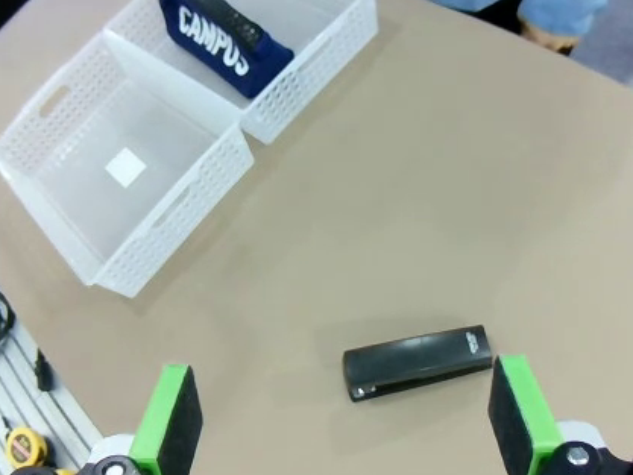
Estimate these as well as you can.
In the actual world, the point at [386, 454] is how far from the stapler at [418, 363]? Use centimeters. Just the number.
8.4

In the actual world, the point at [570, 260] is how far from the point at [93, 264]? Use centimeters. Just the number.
46.1

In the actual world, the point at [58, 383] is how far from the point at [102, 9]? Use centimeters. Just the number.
57.5

